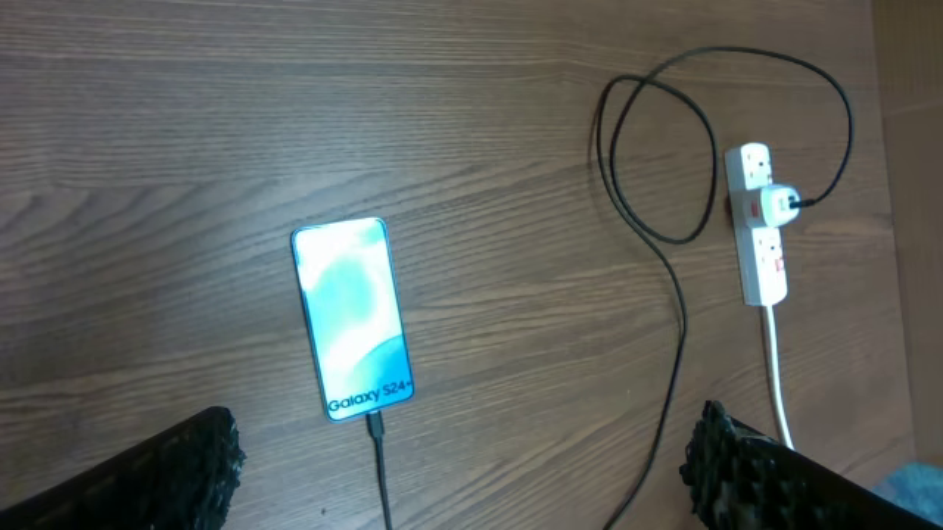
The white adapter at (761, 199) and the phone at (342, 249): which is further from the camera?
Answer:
the white adapter
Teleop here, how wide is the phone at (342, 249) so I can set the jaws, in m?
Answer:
0.073 m
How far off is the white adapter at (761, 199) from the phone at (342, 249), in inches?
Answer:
19.3 in
